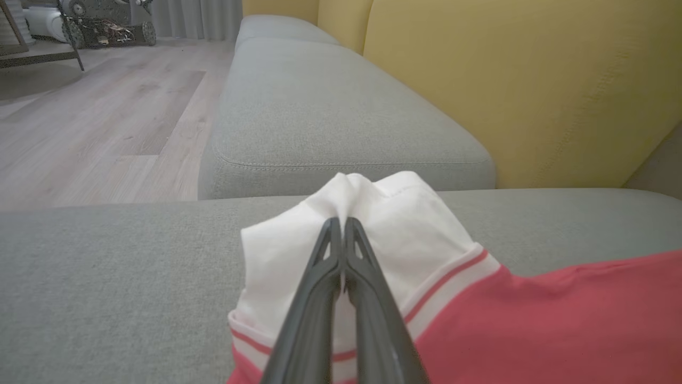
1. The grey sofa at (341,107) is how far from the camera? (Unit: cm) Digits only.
51.5
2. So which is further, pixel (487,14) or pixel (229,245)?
pixel (487,14)
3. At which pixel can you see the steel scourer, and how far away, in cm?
steel scourer not visible
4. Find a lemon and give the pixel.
no lemon in this image
